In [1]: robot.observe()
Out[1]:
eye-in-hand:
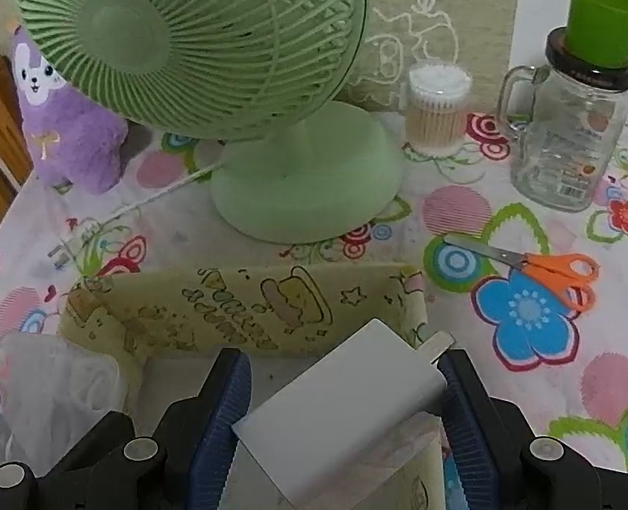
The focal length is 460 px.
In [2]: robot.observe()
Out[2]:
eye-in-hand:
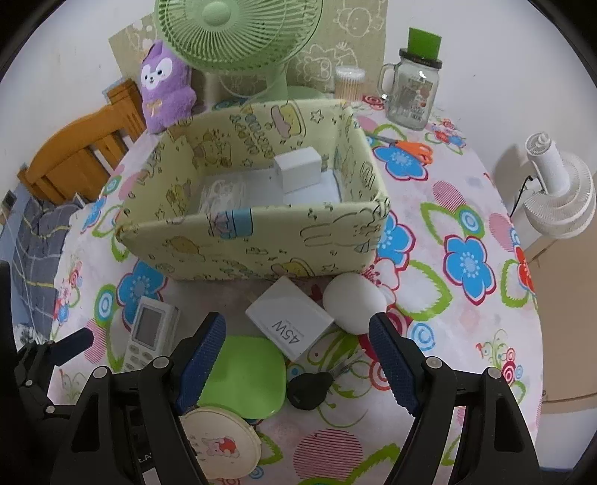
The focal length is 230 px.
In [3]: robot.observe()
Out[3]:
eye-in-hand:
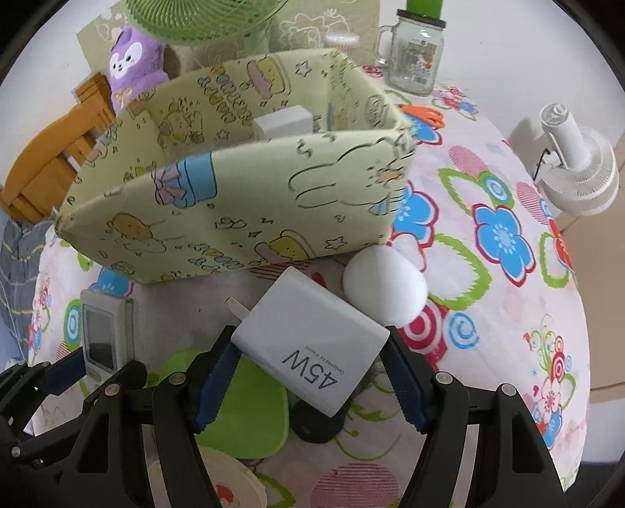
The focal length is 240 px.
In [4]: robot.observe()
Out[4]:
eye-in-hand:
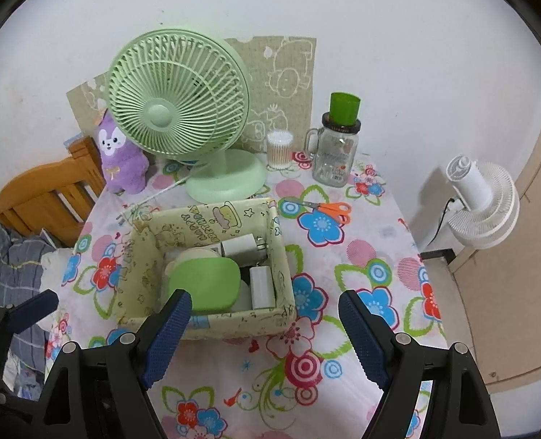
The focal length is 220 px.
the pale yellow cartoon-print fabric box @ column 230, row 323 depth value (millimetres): 192
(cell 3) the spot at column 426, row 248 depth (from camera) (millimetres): 167
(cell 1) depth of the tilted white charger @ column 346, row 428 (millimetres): 94
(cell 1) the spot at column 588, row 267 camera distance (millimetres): 315
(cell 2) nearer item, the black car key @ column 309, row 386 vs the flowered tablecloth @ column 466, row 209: black car key
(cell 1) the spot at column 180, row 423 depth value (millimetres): 89
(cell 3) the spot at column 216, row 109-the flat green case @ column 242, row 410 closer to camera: flat green case @ column 242, row 410
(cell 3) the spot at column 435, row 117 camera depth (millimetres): 245
